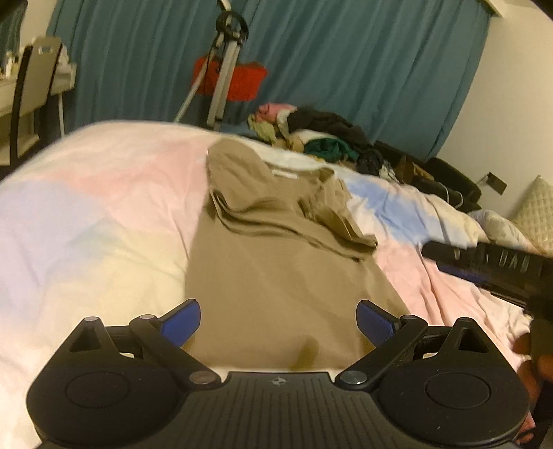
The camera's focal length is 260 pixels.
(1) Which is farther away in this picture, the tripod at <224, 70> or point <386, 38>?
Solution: Point <386, 38> is farther.
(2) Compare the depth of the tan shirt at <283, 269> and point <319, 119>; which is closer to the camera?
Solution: The tan shirt at <283, 269>, by the look of it.
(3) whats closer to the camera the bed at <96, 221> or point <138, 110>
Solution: The bed at <96, 221>, I think.
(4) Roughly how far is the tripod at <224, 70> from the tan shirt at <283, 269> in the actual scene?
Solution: Around 0.936 m.
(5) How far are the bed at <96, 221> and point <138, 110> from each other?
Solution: approx 1.498 m
